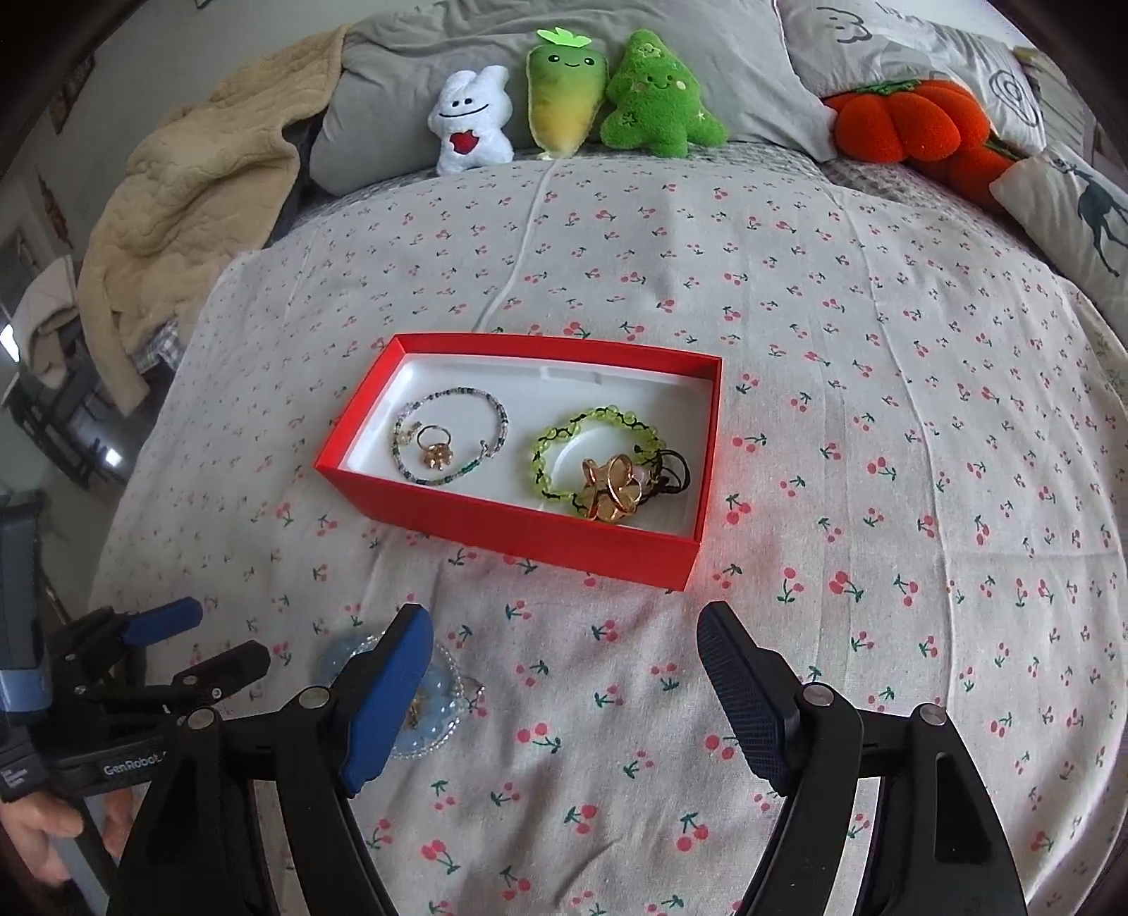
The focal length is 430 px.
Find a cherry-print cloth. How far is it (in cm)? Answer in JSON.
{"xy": [914, 526], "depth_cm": 17.2}
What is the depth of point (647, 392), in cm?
19.6
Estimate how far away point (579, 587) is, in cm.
19.3
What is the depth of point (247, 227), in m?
0.52
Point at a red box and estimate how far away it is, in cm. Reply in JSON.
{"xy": [617, 552], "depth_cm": 16.4}
